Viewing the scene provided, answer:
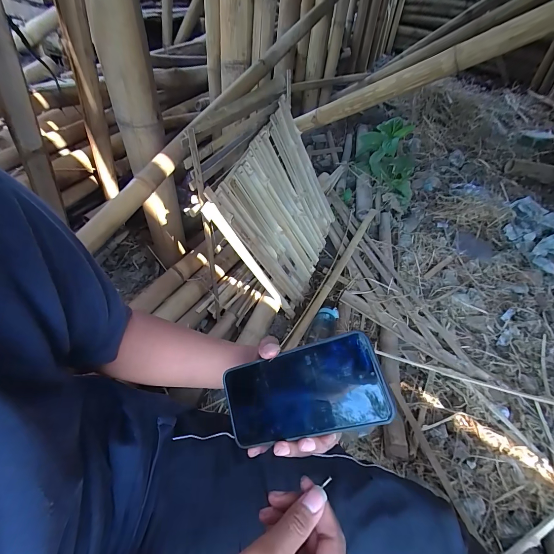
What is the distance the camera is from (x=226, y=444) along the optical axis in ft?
1.242

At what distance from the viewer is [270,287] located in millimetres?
892

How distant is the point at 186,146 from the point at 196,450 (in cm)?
56.1

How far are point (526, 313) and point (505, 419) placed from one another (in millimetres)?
466

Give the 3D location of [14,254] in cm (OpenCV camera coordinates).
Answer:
(-17.2, -1.5, 18.2)

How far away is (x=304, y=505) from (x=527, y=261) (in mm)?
1510

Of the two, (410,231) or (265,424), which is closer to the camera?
(265,424)

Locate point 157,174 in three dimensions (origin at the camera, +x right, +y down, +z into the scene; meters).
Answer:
(-0.245, -0.209, 0.573)

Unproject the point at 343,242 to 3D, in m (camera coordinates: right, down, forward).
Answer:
(0.251, -0.133, 1.108)

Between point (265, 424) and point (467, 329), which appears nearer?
point (265, 424)

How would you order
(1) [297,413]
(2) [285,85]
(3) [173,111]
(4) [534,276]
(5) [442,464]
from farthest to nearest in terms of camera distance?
(4) [534,276] → (3) [173,111] → (2) [285,85] → (5) [442,464] → (1) [297,413]

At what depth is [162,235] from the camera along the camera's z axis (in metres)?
0.882

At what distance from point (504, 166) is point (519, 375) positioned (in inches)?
55.68

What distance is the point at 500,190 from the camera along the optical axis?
5.102 ft

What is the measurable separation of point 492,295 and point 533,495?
66.3 cm

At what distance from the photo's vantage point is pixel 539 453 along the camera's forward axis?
31.09 inches

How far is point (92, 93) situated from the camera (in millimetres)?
606

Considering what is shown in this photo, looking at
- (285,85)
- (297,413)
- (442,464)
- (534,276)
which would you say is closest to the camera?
(297,413)

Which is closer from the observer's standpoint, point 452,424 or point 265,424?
point 265,424

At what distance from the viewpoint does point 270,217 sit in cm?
82.8

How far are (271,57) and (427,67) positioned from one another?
43.4cm

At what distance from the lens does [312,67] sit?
60.85 inches

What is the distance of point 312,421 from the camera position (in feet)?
0.858
